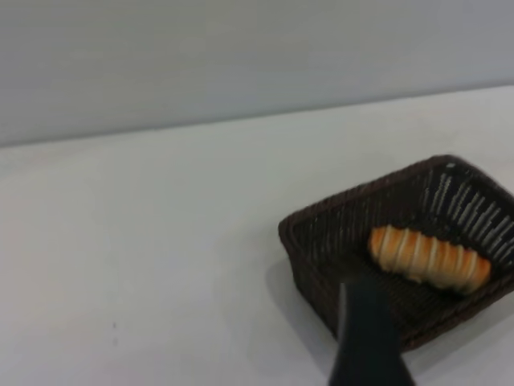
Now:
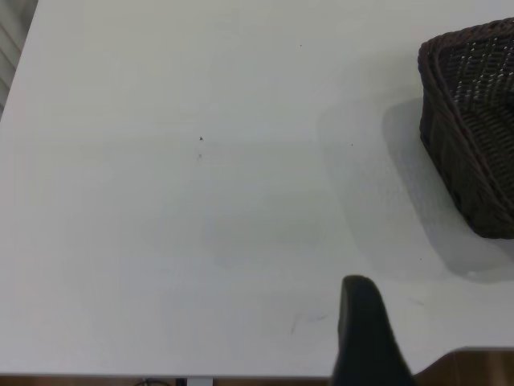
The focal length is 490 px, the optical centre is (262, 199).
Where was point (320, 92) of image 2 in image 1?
[212, 266]
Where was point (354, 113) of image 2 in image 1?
[242, 278]
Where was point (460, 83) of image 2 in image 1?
[314, 243]
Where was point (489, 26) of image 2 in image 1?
[323, 202]
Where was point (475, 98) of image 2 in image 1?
[329, 251]
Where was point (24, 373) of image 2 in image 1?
out of view
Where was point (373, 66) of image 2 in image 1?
[249, 238]
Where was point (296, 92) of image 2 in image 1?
[192, 270]
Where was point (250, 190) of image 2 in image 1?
[167, 363]
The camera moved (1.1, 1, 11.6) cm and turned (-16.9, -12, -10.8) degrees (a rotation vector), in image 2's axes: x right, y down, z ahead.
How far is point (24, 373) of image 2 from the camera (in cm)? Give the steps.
Same point in image 1: out of view, so can't triangulate
Depth by eye ≈ 40.7 cm
